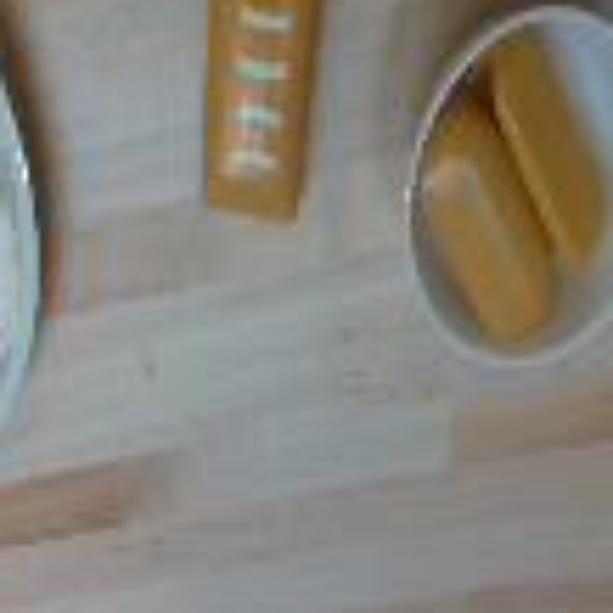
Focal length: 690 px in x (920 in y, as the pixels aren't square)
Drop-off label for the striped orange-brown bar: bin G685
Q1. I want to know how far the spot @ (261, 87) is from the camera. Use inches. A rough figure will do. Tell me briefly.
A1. Estimated at 12 inches.

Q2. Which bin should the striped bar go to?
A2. Bin G685

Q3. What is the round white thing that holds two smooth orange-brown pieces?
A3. Bowl

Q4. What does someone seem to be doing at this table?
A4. It looks like orange-brown pieces are being sorted or placed into a white bowl.

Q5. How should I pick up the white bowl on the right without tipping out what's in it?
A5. Grip it by the rim and keep it level as you lift.

